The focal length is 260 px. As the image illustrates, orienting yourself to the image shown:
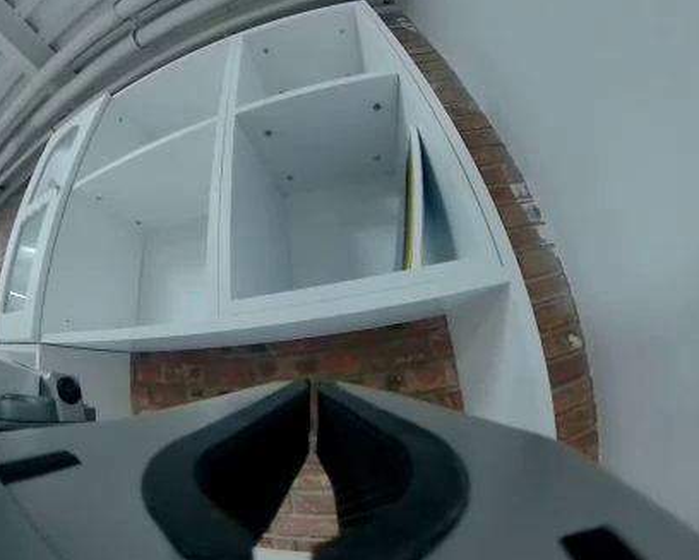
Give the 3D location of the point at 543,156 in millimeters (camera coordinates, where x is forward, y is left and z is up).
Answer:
(479, -442, 263)

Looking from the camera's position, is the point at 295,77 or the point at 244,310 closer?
the point at 244,310

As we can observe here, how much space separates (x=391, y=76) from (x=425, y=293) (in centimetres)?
32.1

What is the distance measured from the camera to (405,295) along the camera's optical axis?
9.32 inches

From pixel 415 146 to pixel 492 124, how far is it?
515 millimetres

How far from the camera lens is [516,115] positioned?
0.513 meters

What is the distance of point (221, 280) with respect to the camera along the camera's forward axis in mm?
259

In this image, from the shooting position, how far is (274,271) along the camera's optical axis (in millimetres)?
418

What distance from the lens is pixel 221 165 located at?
30.2cm

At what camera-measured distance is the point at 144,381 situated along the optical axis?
1.794 ft

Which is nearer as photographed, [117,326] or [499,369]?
[499,369]

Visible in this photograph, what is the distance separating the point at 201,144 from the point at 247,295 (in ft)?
0.951

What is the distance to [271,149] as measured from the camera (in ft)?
1.367

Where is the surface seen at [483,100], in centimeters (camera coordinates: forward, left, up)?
(61.1, -40.1, 50.3)

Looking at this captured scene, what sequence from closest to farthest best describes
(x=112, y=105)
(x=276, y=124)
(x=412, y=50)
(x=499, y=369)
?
(x=499, y=369) < (x=276, y=124) < (x=112, y=105) < (x=412, y=50)

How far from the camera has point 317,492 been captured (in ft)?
1.520

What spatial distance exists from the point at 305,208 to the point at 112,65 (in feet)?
4.367

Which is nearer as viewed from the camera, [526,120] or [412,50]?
[526,120]

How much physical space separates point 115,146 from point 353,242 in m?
0.682

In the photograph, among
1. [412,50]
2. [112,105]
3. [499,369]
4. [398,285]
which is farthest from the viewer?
[412,50]

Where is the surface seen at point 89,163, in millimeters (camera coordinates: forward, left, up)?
(394, 602, 264)

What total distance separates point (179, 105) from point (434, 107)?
0.683 metres

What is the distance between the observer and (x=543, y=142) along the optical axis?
46.3 centimetres
